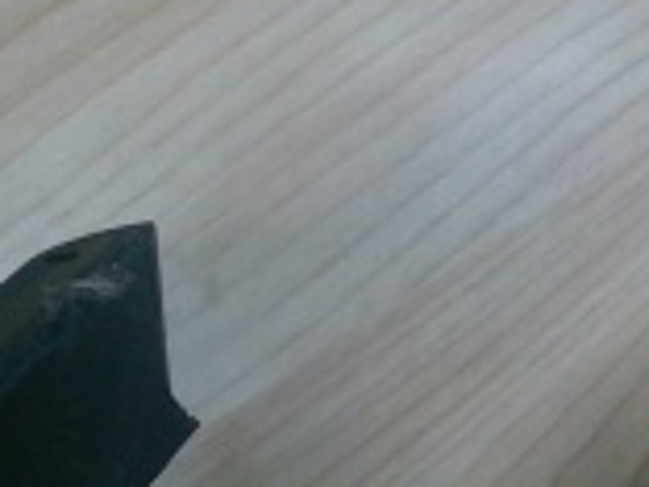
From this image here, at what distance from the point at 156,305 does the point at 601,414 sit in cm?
6.2

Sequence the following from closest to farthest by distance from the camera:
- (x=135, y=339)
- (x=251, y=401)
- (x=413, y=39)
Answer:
(x=135, y=339)
(x=251, y=401)
(x=413, y=39)

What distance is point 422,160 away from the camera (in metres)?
0.136

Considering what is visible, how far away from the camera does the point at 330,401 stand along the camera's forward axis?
4.77 inches

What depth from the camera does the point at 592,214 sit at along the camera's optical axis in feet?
0.434

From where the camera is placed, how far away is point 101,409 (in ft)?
0.275

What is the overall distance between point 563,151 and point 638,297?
0.084 feet

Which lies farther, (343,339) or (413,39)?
(413,39)

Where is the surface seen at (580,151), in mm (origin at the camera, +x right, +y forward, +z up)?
(40, 137, 14)

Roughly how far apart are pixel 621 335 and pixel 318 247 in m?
0.045

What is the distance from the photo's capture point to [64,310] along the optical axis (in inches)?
3.17

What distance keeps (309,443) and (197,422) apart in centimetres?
1.5

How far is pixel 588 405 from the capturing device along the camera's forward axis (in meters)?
0.120

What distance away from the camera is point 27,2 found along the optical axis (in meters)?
0.148

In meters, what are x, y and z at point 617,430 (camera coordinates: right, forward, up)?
(0.040, 0.119, -0.025)

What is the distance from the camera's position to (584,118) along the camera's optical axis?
0.139 meters

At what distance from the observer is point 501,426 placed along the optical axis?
11.9cm

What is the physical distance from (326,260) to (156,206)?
0.026 meters

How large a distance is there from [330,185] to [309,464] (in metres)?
0.041

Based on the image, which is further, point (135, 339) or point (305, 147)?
point (305, 147)

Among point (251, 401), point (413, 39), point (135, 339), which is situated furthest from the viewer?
point (413, 39)

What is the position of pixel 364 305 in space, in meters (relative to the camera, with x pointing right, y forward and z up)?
(0.006, 0.127, -0.009)
